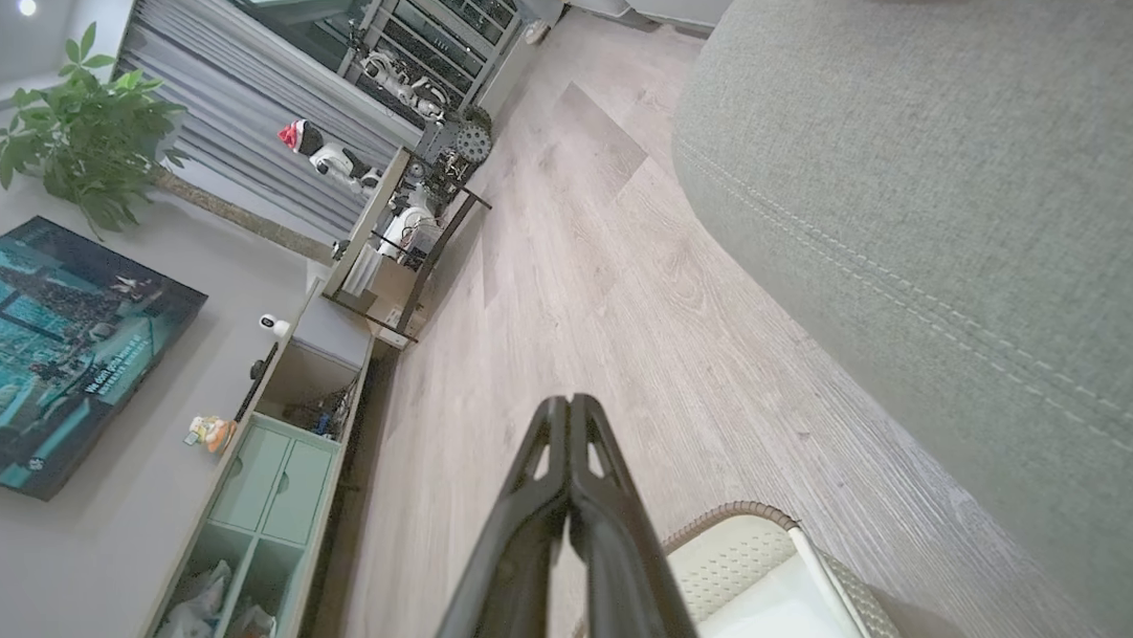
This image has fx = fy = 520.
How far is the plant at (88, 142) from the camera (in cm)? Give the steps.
Physical span ≈ 75.0 cm
Endpoints: (47, 191), (145, 76)
Span in the image = sqrt((145 - 47)^2 + (191 - 76)^2) = 151 px
Depth = focal length * physical span / span in the image = 520 * 75.0 / 151 = 258.3 cm
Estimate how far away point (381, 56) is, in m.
2.960
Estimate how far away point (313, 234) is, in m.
3.277
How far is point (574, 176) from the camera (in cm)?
164.4
